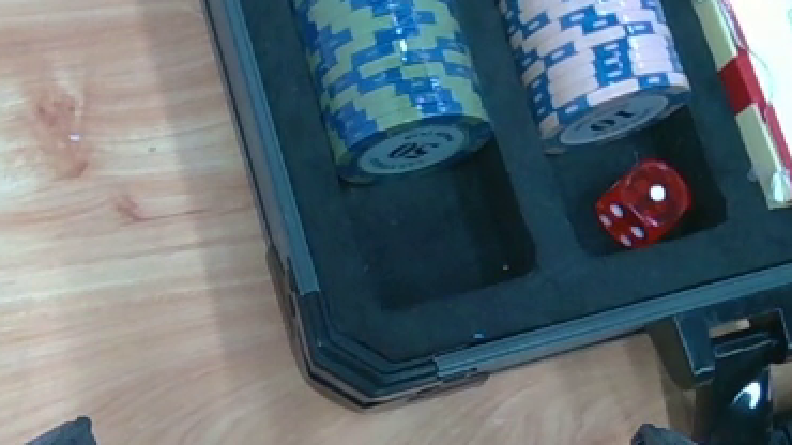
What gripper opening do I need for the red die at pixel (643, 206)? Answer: 2.3cm
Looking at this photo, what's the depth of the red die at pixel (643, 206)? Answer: 23.3cm
